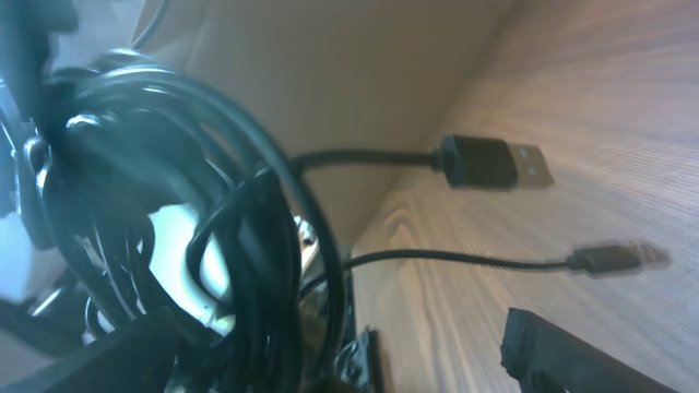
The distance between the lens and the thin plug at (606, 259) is 27.6 centimeters.
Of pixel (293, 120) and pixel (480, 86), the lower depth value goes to pixel (480, 86).
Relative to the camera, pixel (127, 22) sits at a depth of 81.1 centimeters.
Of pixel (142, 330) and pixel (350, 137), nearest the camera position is pixel (142, 330).
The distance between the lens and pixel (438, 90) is 84.5 centimeters.
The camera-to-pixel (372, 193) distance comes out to 92.4 centimeters.
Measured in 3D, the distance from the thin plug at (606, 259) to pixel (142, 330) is 32.0 centimeters.
